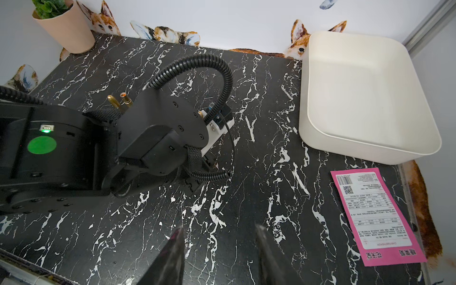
gap between jaw tips and the pink-edged printed sheet at (x=387, y=242), in mm? A rough figure will do. Digits only.
411
